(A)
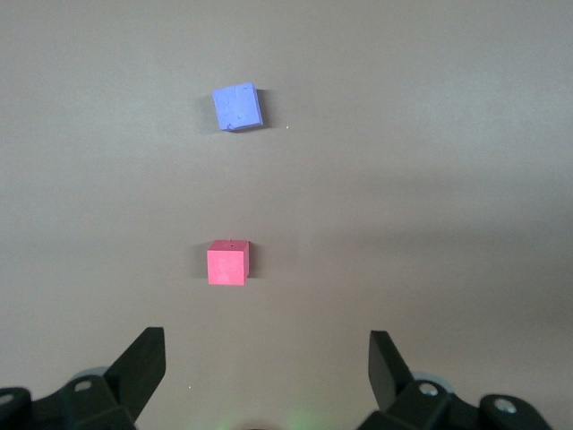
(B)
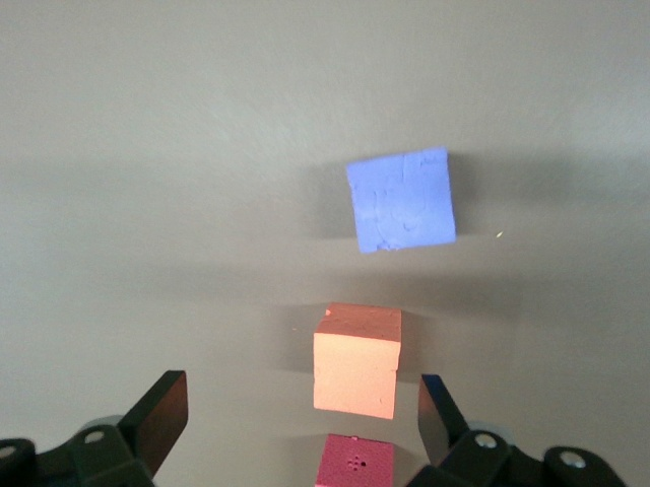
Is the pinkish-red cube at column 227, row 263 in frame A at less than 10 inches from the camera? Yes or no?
No

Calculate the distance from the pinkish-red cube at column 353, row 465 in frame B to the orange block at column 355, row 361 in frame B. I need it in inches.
4.6 inches

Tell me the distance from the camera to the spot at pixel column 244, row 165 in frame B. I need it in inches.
12.5 inches

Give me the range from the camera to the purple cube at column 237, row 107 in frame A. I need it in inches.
20.2 inches

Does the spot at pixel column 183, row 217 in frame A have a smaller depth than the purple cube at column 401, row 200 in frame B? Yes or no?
No

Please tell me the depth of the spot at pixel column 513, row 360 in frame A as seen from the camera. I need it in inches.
25.7 inches

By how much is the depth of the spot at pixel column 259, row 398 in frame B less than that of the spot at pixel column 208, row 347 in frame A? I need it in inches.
11.7 inches

